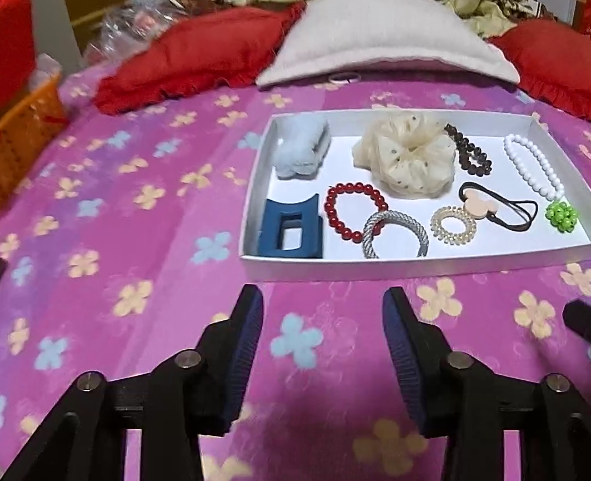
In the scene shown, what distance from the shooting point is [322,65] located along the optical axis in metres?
0.469

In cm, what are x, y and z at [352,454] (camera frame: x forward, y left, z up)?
(18.0, -3.3, -13.3)

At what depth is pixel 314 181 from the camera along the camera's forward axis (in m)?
0.343

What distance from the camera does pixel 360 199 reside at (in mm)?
316

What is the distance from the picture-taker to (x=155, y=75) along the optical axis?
20.44 inches

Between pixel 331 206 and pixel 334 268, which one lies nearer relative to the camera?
pixel 334 268

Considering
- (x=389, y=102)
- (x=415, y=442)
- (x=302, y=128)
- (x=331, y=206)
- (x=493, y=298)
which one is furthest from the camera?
(x=389, y=102)

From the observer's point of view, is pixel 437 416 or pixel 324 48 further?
pixel 324 48

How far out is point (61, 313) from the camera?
267 millimetres

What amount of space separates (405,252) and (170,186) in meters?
0.261

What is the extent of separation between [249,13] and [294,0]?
0.902 feet

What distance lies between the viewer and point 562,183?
0.945 ft

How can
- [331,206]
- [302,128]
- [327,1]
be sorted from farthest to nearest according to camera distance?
[327,1] → [302,128] → [331,206]

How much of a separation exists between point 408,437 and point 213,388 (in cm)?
16.5

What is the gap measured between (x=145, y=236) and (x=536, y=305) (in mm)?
359

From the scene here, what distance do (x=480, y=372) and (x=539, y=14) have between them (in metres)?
1.251

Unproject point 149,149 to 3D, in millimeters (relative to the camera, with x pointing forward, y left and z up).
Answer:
(427, 202, 120)

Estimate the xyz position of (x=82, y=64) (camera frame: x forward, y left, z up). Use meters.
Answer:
(0.841, 0.703, 0.543)

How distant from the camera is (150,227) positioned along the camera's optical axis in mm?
328

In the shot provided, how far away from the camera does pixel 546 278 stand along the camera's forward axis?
9.20 inches

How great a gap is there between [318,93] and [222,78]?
0.175 metres

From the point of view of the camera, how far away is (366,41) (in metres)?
0.447

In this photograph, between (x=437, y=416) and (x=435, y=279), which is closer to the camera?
(x=437, y=416)
